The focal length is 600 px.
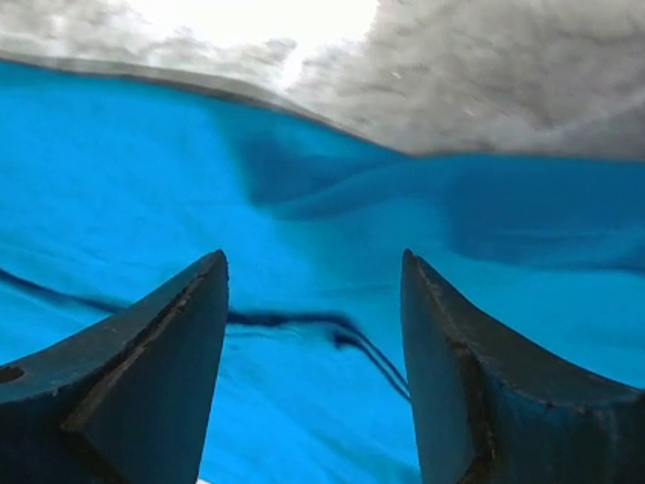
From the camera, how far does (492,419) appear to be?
0.062 meters

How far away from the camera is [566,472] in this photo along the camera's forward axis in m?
0.052

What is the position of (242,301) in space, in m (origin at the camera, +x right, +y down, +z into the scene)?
(-0.030, 0.022, 0.225)

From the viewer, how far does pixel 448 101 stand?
156mm

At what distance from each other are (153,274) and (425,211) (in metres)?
0.115

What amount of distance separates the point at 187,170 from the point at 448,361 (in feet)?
0.418

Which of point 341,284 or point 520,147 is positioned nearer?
point 520,147

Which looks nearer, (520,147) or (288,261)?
(520,147)

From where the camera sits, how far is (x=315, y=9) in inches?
6.00

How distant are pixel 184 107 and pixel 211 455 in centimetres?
19.2

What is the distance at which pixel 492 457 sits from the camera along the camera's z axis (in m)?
0.063

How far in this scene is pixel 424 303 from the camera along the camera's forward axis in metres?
0.110

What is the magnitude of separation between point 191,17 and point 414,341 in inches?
4.31

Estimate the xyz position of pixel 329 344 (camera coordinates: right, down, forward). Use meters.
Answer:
(0.003, 0.037, 0.222)

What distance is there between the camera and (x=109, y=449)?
0.076m

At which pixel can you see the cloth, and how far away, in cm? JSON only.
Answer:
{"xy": [61, 196], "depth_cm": 22.3}

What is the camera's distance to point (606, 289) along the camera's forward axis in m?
0.166

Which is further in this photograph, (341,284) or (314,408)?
(314,408)
